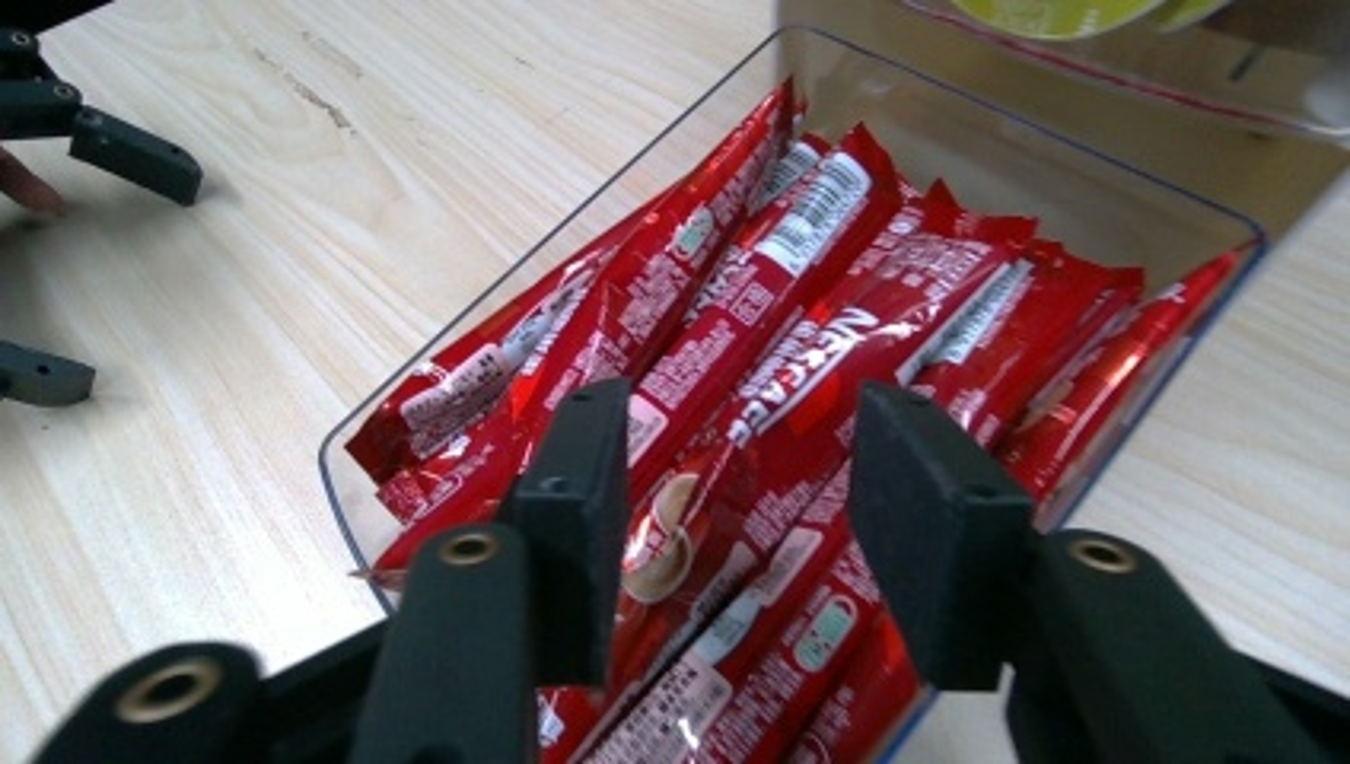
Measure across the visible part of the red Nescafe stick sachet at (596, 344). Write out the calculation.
True size ≈ 1.8 cm
Edge pixels: (566, 315), (626, 373)
Apparent size = √((626 − 566)² + (373 − 315)²) = 83 px
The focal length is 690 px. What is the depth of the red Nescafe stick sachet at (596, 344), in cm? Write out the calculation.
Depth = focal length × true size ÷ apparent size = 690 × 1.8 ÷ 83 = 15.0 cm
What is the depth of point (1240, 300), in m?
0.223
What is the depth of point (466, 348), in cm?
15.1
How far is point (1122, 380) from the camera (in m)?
0.126
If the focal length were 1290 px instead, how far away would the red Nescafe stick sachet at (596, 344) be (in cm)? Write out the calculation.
Depth = focal length × true size ÷ apparent size = 1290 × 1.8 ÷ 83 = 28.0 cm
